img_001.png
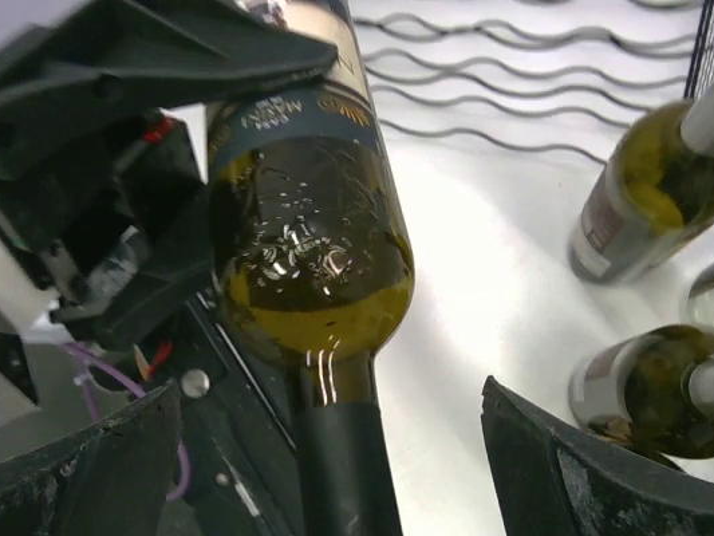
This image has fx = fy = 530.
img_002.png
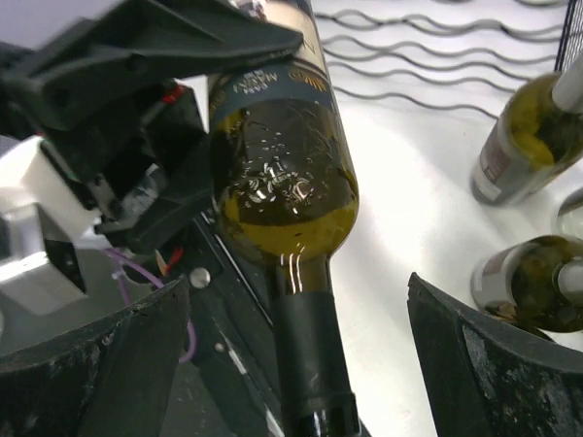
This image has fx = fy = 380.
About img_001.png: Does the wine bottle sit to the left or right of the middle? right
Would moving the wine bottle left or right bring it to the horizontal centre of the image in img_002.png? left
